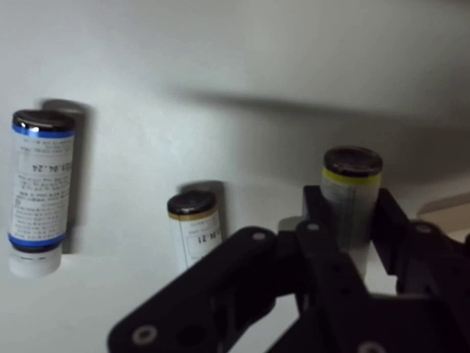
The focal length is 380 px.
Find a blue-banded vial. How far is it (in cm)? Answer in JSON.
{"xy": [44, 128], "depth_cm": 16.1}
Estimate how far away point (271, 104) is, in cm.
18.1
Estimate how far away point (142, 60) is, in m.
0.173
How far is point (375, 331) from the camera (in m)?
0.074
